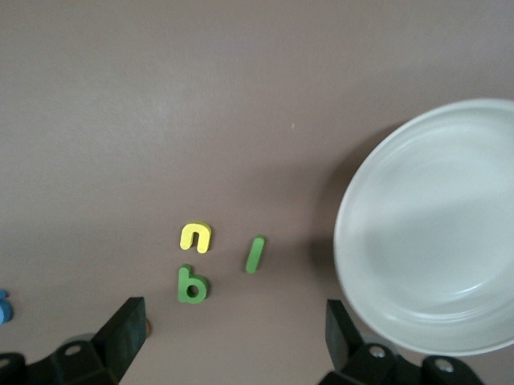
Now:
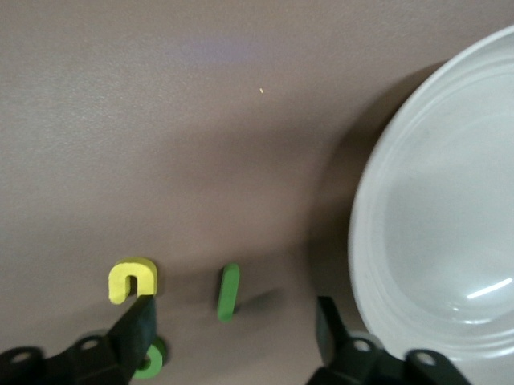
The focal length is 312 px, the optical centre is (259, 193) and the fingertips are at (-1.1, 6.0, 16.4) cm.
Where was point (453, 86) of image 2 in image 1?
[418, 135]
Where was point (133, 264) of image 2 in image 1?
[199, 225]
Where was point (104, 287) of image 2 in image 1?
[178, 236]
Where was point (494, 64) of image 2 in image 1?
[449, 124]
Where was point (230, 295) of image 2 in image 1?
[255, 256]
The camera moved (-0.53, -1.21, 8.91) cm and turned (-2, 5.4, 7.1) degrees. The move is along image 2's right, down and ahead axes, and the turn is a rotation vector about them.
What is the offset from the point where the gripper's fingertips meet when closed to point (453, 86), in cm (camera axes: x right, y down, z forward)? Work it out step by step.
Match in image 1: (418, 135)
Lens distortion: small
With the camera's turn undone = (418, 135) rotated by (2, -5.4, -7.1) degrees = (375, 109)
Shift in x = 375 − 453 = -78 px
Pixels from centre = 375 − 259 = 116 px
Depth = (focal length × move right − pixels from centre × move ahead) ÷ shift = (312 × (-0.53) − 116 × 8.91) ÷ (-78) = (-165.36 − 1033.56) ÷ (-78) = -1198.92 ÷ (-78) = 15.4 cm
Right of the camera ≈ 9.7 cm
Down from the camera ≈ -5.4 cm
From the fingertips = (right, down, depth) − fingertips = (9.7, -5.4, 15.4) − (-1.1, 6.0, 16.4) = (10.8, -11.4, -1.0) cm
Between the fingers? no
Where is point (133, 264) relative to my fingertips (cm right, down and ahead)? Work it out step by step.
Match in image 1: (199, 225)
Lens distortion: small
With the camera's turn undone = (199, 225) rotated by (2, -5.4, -7.1) degrees = (172, 224)
Shift in y = 224 − 264 = -40 px
Pixels from centre = 224 − 193 = 31 px
Depth = (focal length × move down − pixels from centre × move ahead) ÷ shift = (312 × (-1.21) − 31 × 8.91) ÷ (-40) = (-377.52 − 276.21) ÷ (-40) = -653.73 ÷ (-40) = 16.3 cm
Right of the camera = (x − centre x) × depth ÷ focal length = (133 − 259) × 16.3 ÷ 312 = -6.6 cm
Down from the camera = (y − centre y) × depth ÷ focal length = (264 − 193) × 16.3 ÷ 312 = 3.7 cm
From the fingertips = (right, down, depth) − fingertips = (-6.6, 3.7, 16.3) − (-1.1, 6.0, 16.4) = (-5.5, -2.3, -0.1) cm
Between the fingers? no
